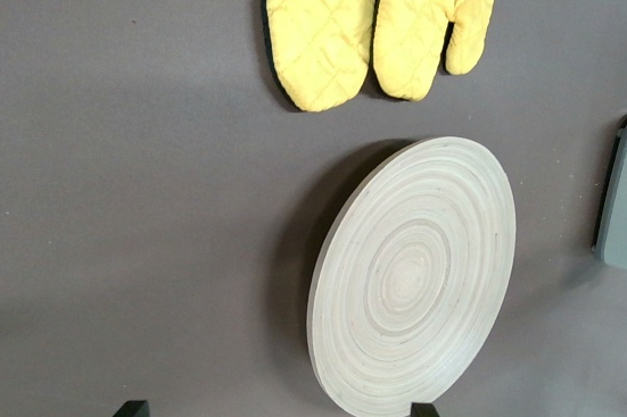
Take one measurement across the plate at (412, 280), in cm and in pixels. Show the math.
Real size ≈ 29.0 cm
Edge pixels: (344, 410), (478, 144)
Size in the image = sqrt((478 - 344)^2 + (410 - 144)^2) = 298 px
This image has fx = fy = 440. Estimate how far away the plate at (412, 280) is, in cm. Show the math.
Distance from the camera = focal length * real size / size in the image = 440 * 29.0 / 298 = 42.8 cm
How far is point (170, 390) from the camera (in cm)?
35.8
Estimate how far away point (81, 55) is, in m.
0.26
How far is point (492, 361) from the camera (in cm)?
66.4
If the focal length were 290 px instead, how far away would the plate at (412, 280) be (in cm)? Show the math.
Distance from the camera = focal length * real size / size in the image = 290 * 29.0 / 298 = 28.2 cm
